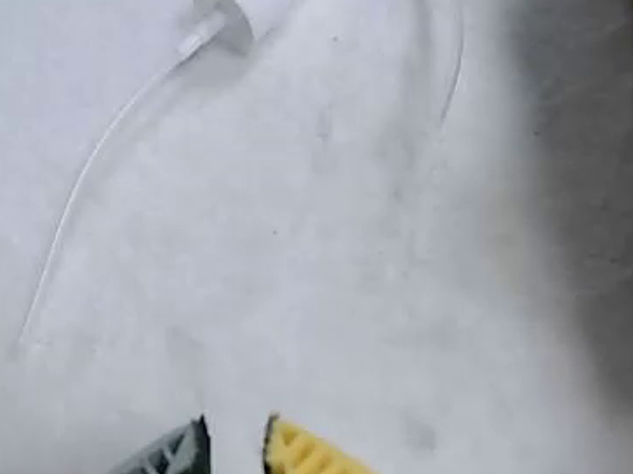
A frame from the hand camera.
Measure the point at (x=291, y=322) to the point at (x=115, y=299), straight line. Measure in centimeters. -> 4.8 centimeters
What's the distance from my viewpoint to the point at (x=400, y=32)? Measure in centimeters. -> 23.3 centimeters
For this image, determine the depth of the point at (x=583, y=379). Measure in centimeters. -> 17.6 centimeters
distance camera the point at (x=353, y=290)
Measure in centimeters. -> 19.4 centimeters
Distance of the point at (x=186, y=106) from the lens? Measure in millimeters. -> 231 millimeters
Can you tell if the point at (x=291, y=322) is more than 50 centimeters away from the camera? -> No
